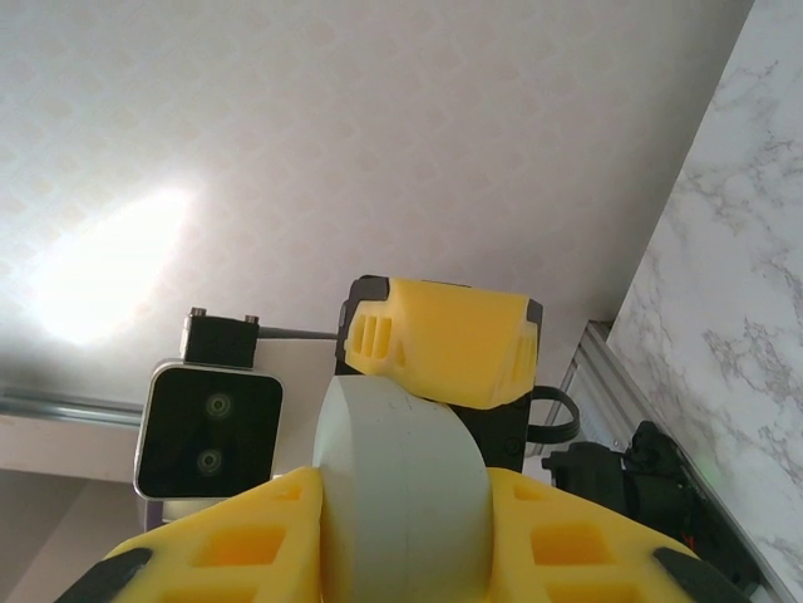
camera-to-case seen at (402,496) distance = 3 inches.
